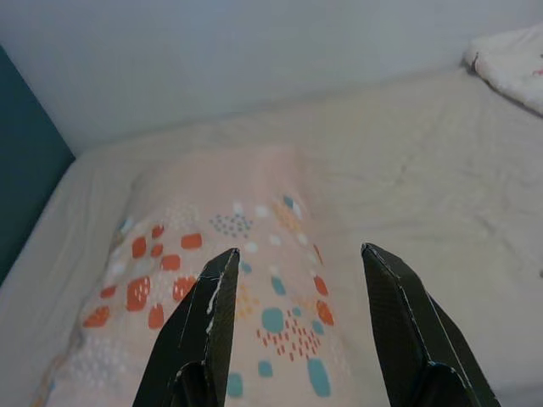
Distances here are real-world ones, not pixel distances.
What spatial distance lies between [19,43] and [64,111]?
18.5cm

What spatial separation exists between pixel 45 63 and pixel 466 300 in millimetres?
1090

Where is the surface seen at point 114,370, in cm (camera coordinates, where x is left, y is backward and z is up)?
(17.2, -37.3, -18.1)

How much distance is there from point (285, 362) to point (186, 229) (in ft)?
0.78

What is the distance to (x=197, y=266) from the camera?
1.459 ft

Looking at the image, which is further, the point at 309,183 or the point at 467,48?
the point at 467,48

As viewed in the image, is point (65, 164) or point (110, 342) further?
point (65, 164)

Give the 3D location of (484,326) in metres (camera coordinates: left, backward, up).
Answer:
(-0.292, -0.474, -0.170)

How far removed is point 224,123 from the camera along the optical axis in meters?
1.02

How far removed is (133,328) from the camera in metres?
0.40

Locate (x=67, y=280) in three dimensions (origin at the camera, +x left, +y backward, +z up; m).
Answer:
(0.400, -0.668, -0.148)

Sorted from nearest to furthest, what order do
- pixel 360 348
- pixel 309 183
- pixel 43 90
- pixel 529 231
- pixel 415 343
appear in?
pixel 415 343 → pixel 360 348 → pixel 529 231 → pixel 309 183 → pixel 43 90

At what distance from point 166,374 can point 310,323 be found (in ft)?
1.21

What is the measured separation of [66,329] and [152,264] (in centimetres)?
25.5

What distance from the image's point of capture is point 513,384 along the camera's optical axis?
42.4 centimetres

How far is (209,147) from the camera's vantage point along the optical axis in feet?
3.03

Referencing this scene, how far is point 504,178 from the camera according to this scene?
26.96 inches

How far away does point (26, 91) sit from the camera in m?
0.89

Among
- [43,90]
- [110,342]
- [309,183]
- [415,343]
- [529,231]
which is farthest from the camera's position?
[43,90]

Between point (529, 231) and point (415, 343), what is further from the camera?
point (529, 231)

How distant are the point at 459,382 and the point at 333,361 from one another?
35.7 centimetres

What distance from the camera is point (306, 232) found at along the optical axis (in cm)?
55.5

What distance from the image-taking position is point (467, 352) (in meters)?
0.07
